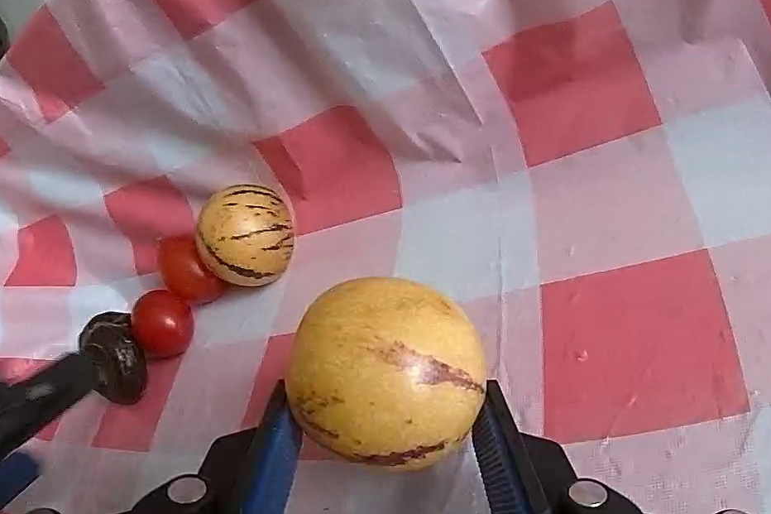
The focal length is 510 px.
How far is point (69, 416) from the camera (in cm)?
25.6
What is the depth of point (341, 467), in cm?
15.0
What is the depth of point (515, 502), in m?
0.077
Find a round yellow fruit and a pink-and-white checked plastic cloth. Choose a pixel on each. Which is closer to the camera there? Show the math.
Round yellow fruit: at (385, 376), depth ≈ 9.5 cm
Pink-and-white checked plastic cloth: at (652, 39), depth ≈ 15.1 cm
Comparison: 9.5 < 15.1
Closer: round yellow fruit
